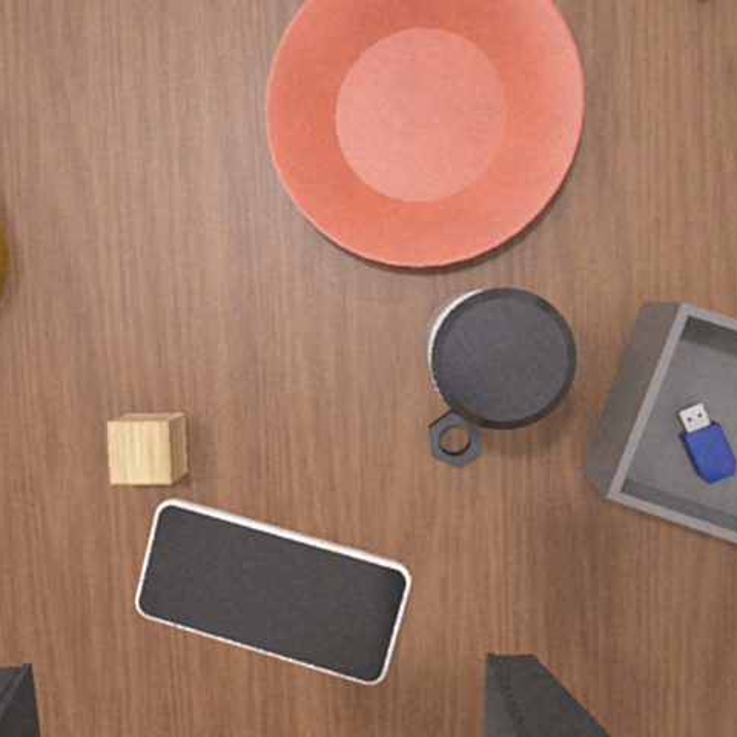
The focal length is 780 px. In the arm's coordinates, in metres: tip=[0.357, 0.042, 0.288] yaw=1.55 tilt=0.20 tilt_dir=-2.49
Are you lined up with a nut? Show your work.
Nut: at (459, 455)
Spot straight below the gripper: (365, 423)
Offset right in the picture ~ 0.050 m
Offset up in the picture ~ -0.016 m
Picture right, in the arm's axes = (cos(yaw), sin(yaw)) = (cos(1.55), sin(1.55)) = (0.021, 1.000)
Picture up, in the arm's axes = (-sin(yaw), cos(yaw)) = (-1.000, 0.021)
Move = offset right * picture right + offset up * picture up = 0.050 * (0.021, 1.000) + (-0.016) * (-1.000, 0.021) = (0.017, 0.050) m
Goal = tip + move = (0.357, 0.042) + (0.017, 0.050) = (0.374, 0.092) m
Length of the move = sqrt(0.017**2 + 0.050**2) = 0.053 m
Lined up (within 0.02 m)? 0.053 >= 0.02, so no
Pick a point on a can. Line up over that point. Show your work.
Can: at (501, 356)
Spot straight below the gripper: (365, 423)
Offset right in the picture ~ 0.058 m
Offset up in the picture ~ 0.045 m
Picture right, in the arm's axes = (cos(yaw), sin(yaw)) = (cos(1.55), sin(1.55)) = (0.021, 1.000)
Picture up, in the arm's axes = (-sin(yaw), cos(yaw)) = (-1.000, 0.021)
Move = offset right * picture right + offset up * picture up = 0.058 * (0.021, 1.000) + 0.045 * (-1.000, 0.021) = (-0.044, 0.059) m
Goal = tip + move = (0.357, 0.042) + (-0.044, 0.059) = (0.313, 0.101) m
Length of the move = sqrt((-0.044)**2 + 0.059**2) = 0.074 m
Lined up to begin with (within 0.02 m)? 0.074 >= 0.02, so no
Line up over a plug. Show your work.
Plug: at (705, 444)
Spot straight below the gripper: (365, 423)
Offset right in the picture ~ 0.172 m
Offset up in the picture ~ -0.009 m
Picture right, in the arm's axes = (cos(yaw), sin(yaw)) = (cos(1.55), sin(1.55)) = (0.021, 1.000)
Picture up, in the arm's axes = (-sin(yaw), cos(yaw)) = (-1.000, 0.021)
Move = offset right * picture right + offset up * picture up = 0.172 * (0.021, 1.000) + (-0.009) * (-1.000, 0.021) = (0.013, 0.172) m
Goal = tip + move = (0.357, 0.042) + (0.013, 0.172) = (0.370, 0.214) m
Length of the move = sqrt(0.013**2 + 0.172**2) = 0.172 m
Lined up to begin with (within 0.02 m)? 0.172 >= 0.02, so no
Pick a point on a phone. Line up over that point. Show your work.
Phone: at (272, 590)
Spot straight below the gripper: (365, 423)
Offset right in the picture ~ -0.053 m
Offset up in the picture ~ -0.093 m
Picture right, in the arm's axes = (cos(yaw), sin(yaw)) = (cos(1.55), sin(1.55)) = (0.021, 1.000)
Picture up, in the arm's axes = (-sin(yaw), cos(yaw)) = (-1.000, 0.021)
Move = offset right * picture right + offset up * picture up = -0.053 * (0.021, 1.000) + (-0.093) * (-1.000, 0.021) = (0.092, -0.055) m
Goal = tip + move = (0.357, 0.042) + (0.092, -0.055) = (0.449, -0.013) m
Length of the move = sqrt(0.092**2 + (-0.055)**2) = 0.107 m
Lined up to begin with (within 0.02 m)? 0.107 >= 0.02, so no
